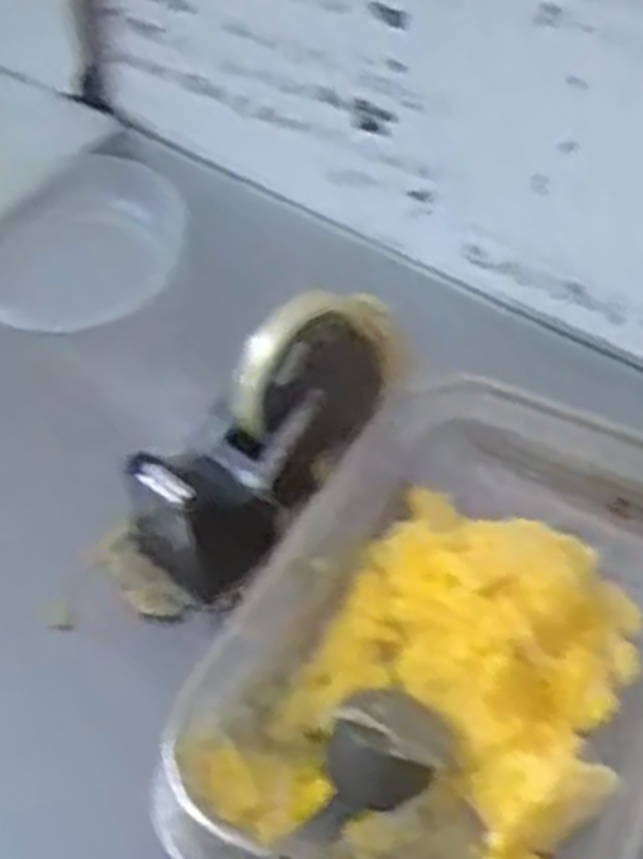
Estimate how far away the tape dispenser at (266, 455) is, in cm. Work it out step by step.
Opposite edges: (379, 299), (144, 601)
Real span ≈ 21.1 cm
Apparent span = sqrt((379 - 144)^2 + (601 - 299)^2) = 383 px
Focal length ≈ 1170 px
Depth = focal length * real span / apparent span = 1170 * 21.1 / 383 = 64.5 cm
